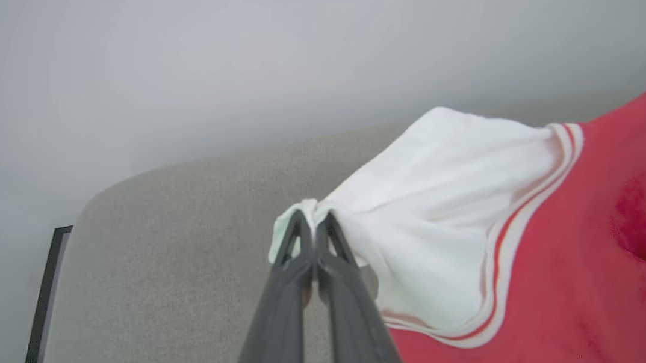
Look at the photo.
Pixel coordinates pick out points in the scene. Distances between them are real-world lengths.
Could you work out the distance between the point at (269, 169) and the point at (244, 239)? No need to be exact.

roughly 0.10 metres

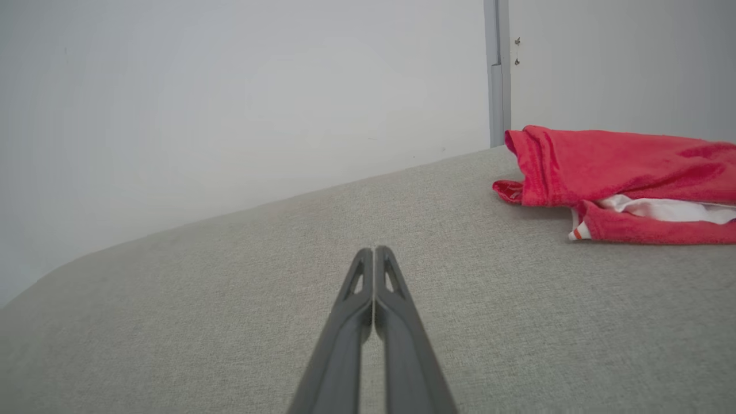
Could you work out the distance between the point at (507, 297) and the garment at pixel (621, 181)? No need to be exact.

roughly 0.15 metres

